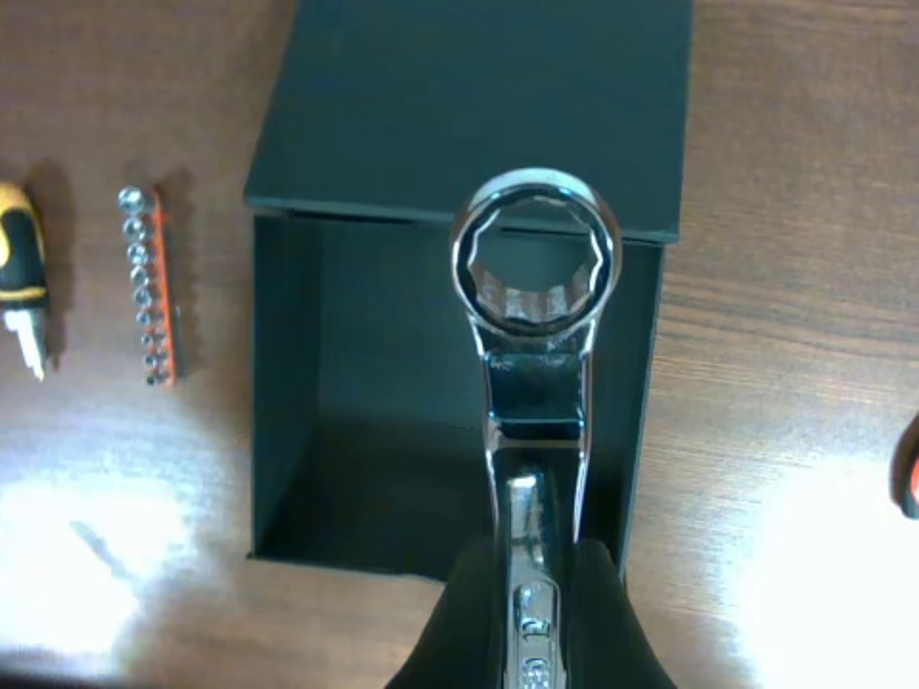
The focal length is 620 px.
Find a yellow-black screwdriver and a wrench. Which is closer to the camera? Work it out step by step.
Yellow-black screwdriver: at (10, 230), depth: about 36.2 cm
Wrench: at (533, 431), depth: about 8.0 cm
Compare the depths: 8.0 < 36.2
Closer to the camera: wrench
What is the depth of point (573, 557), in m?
0.08
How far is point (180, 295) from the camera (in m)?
0.39
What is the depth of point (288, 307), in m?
0.34
